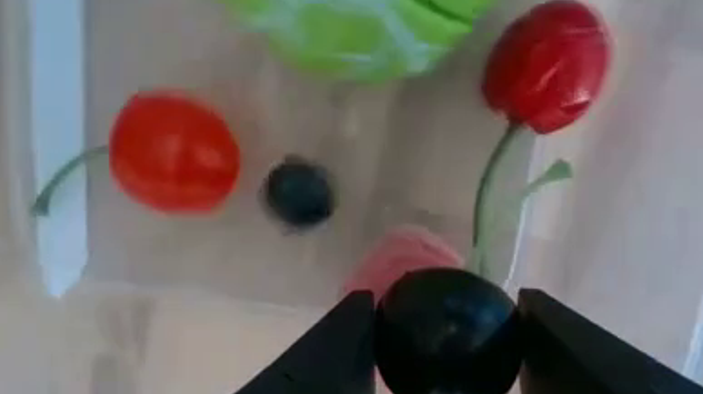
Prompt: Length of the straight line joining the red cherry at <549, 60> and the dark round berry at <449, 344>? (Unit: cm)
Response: 6

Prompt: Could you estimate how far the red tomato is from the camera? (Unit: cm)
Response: 12

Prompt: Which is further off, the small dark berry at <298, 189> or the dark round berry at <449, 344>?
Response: small dark berry

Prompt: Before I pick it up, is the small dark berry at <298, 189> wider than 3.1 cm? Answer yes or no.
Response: no

